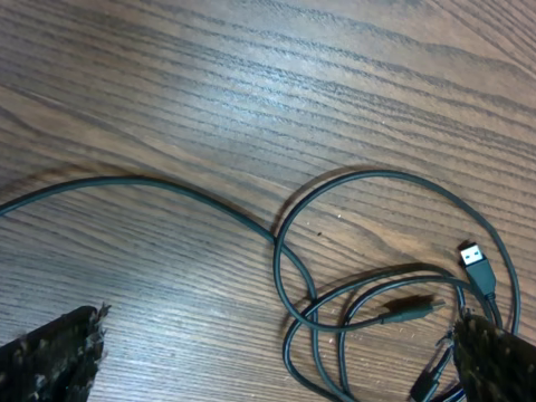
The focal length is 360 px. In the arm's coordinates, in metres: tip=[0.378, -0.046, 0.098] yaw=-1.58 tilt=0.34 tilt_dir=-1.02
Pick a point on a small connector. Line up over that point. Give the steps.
Small connector: pixel (475, 261)
Going straight down, the gripper lands at: (225, 212)
Offset right in the picture ≈ 0.168 m
Offset up in the picture ≈ -0.046 m
Picture right, in the arm's axes = (cos(yaw), sin(yaw)) = (cos(-1.58), sin(-1.58)) = (-0.009, -1.000)
Picture up, in the arm's axes = (-sin(yaw), cos(yaw)) = (1.000, -0.009)
Move = offset right × picture right + offset up × picture up = 0.168 × (-0.009, -1.000) + (-0.046) × (1.000, -0.009) = (-0.048, -0.168) m
Target = tip + move = (0.378, -0.046) + (-0.048, -0.168) = (0.330, -0.214) m
Distance to move = √((-0.048)² + (-0.168)²) = 0.175 m
Lined up already (within 0.02 m)? 0.175 ≥ 0.02, so no
